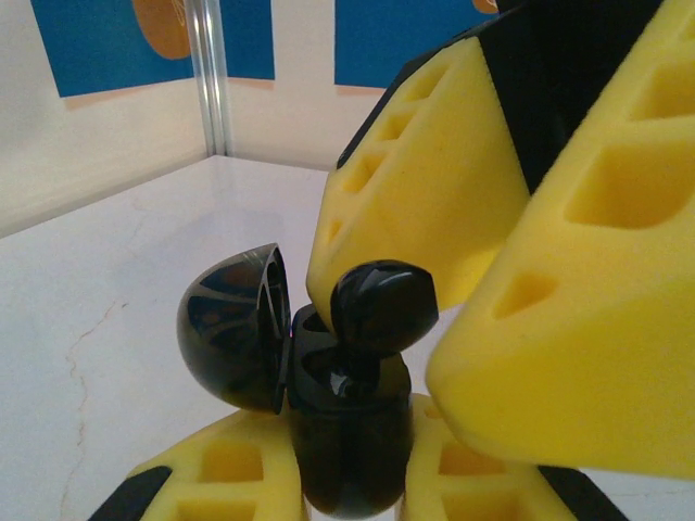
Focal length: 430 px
distance from the black earbud at pixel (382, 307) to the black charging case at pixel (348, 434)? -> I get 0.019 m.
Set the gripper width for the black earbud: how wide is it? -> It measures about 0.016 m.
